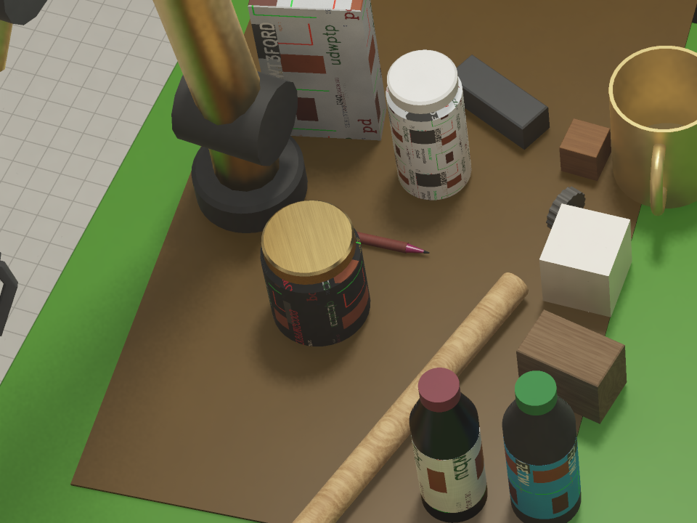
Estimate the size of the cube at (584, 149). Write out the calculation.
Real size ≈ 4.4 cm
Endpoints: (577, 175), (592, 123)
Size in pixels = sqrt((592 - 577)^2 + (175 - 123)^2) = 54 px
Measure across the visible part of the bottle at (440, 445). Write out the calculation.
Real size ≈ 5.0 cm
Endpoints: (413, 449), (481, 440)
Size in pixels = sqrt((481 - 413)^2 + (449 - 440)^2) = 69 px
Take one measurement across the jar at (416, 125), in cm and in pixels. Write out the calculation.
Real size ≈ 6.0 cm
Endpoints: (390, 129), (465, 120)
Size in pixels = sqrt((465 - 390)^2 + (129 - 120)^2) = 76 px
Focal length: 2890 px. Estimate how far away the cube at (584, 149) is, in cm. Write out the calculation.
Depth = focal length * real size / size in pixels = 2890 * 4.4 / 54 = 235.5 cm
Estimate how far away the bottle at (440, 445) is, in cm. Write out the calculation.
Depth = focal length * real size / size in pixels = 2890 * 5.0 / 69 = 209.4 cm
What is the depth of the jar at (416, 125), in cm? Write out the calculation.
Depth = focal length * real size / size in pixels = 2890 * 6.0 / 76 = 228.2 cm
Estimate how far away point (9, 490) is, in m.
2.25
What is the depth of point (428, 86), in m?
2.27
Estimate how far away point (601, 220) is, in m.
2.27
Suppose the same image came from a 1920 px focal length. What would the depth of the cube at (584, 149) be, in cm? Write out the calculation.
Depth = focal length * real size / size in pixels = 1920 * 4.4 / 54 = 156.4 cm
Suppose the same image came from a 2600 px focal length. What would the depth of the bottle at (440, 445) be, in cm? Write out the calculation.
Depth = focal length * real size / size in pixels = 2600 * 5.0 / 69 = 188.4 cm
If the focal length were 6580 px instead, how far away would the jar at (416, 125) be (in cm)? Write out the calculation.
Depth = focal length * real size / size in pixels = 6580 * 6.0 / 76 = 519.5 cm
